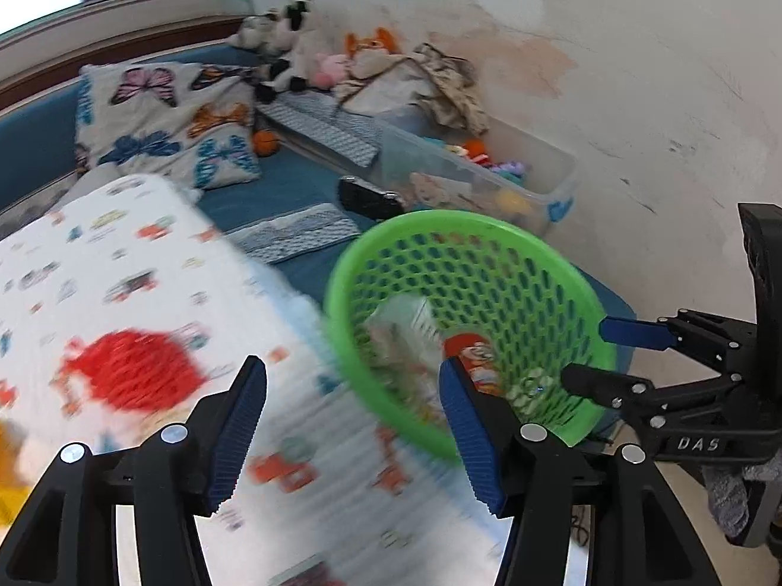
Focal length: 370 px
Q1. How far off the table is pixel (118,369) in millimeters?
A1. It's 46mm up.

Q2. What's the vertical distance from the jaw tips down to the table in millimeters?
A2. I'd estimate 110mm.

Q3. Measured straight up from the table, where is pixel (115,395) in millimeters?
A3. It's 33mm up.

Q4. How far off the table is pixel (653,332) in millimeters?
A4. Its height is 88mm.

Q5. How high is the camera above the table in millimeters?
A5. It's 226mm up.

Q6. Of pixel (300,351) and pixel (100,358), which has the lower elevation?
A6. It's pixel (300,351).

